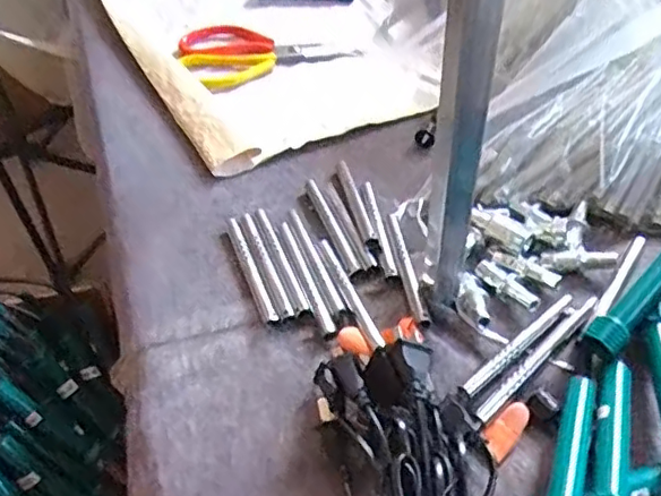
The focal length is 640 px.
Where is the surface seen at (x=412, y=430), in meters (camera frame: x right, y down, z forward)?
(0.046, 0.102, 0.359)

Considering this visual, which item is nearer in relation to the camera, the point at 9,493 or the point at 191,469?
the point at 191,469

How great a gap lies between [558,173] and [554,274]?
0.297 ft

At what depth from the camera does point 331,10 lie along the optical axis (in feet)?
2.47

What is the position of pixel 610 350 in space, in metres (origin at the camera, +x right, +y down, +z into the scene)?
(0.182, 0.066, 0.417)

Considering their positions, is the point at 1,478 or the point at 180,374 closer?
the point at 180,374

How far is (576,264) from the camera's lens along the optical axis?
18.02 inches

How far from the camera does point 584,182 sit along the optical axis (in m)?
0.49

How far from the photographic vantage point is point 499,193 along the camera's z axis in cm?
50.2

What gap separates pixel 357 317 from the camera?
0.45 meters

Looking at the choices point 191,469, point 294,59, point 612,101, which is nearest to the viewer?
point 191,469

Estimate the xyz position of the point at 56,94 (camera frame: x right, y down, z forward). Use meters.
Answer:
(-0.436, -0.244, 1.021)

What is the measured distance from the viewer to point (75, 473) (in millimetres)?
569

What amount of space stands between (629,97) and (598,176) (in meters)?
0.07

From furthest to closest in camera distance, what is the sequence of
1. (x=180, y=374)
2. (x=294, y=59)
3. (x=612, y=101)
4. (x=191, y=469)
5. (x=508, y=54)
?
(x=294, y=59)
(x=508, y=54)
(x=612, y=101)
(x=180, y=374)
(x=191, y=469)

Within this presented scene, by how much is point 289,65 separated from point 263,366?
36.8 centimetres

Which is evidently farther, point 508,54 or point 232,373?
point 508,54

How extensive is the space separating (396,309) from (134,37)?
427mm

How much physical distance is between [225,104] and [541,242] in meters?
0.36

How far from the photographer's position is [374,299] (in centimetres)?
46.4

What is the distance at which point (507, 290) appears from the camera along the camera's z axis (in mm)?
442

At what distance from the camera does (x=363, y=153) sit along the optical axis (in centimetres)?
56.5

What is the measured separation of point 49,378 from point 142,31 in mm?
368
